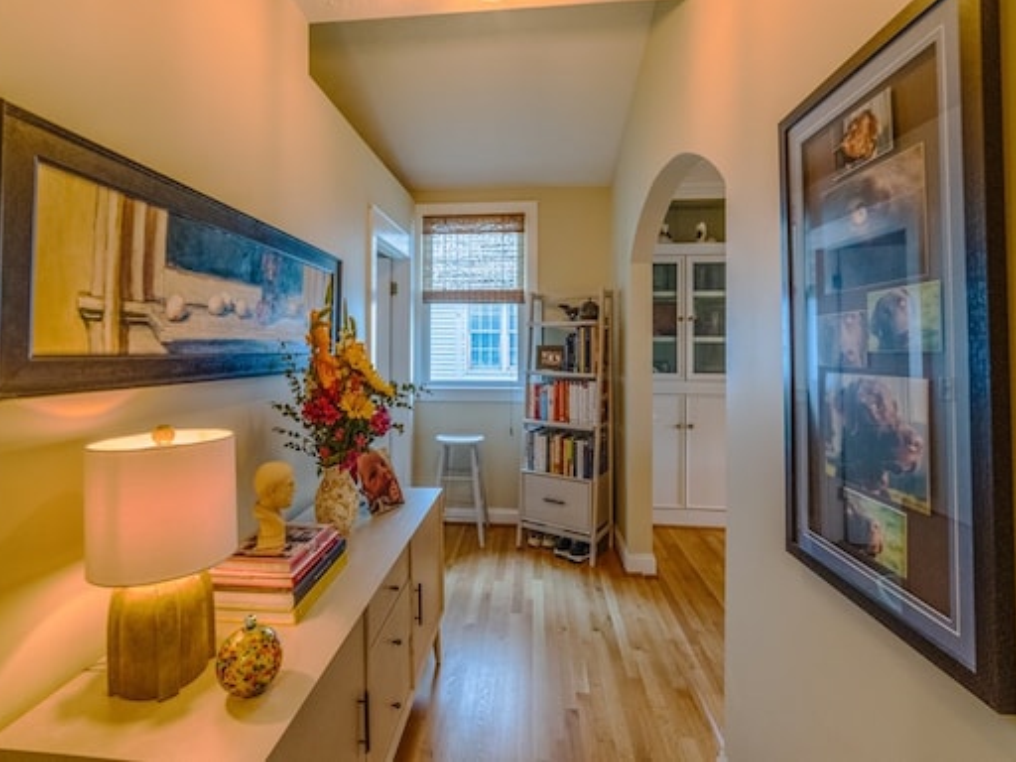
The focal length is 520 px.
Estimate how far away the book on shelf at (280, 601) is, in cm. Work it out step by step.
Endpoints: (215, 605), (347, 565)
Real size ~ 30.4 cm
Size in pixels = sqrt((347 - 215)**2 + (605 - 565)**2) = 138 px
Distance = focal length * real size / size in pixels = 520 * 30.4 / 138 = 114.6 cm
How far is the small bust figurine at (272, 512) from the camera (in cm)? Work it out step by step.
Endpoints: (274, 460), (274, 553)
Real size ~ 23.4 cm
Size in pixels = 553 - 460 = 93 px
Distance = focal length * real size / size in pixels = 520 * 23.4 / 93 = 130.8 cm
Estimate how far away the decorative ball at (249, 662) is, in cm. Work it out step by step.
Endpoints: (275, 630), (221, 687)
Real size ~ 13.5 cm
Size in pixels = sqrt((275 - 221)**2 + (687 - 630)**2) = 79 px
Distance = focal length * real size / size in pixels = 520 * 13.5 / 79 = 88.9 cm
